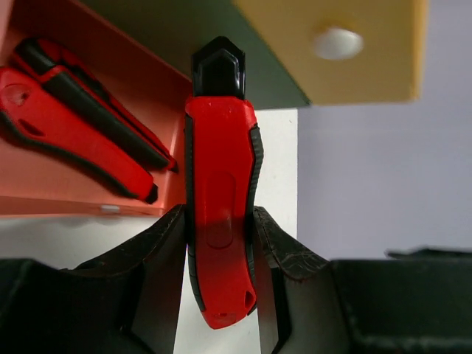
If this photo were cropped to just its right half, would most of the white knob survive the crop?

yes

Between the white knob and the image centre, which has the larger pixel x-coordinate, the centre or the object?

the object

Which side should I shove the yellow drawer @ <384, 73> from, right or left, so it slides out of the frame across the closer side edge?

left

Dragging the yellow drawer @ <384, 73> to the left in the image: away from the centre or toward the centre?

toward the centre

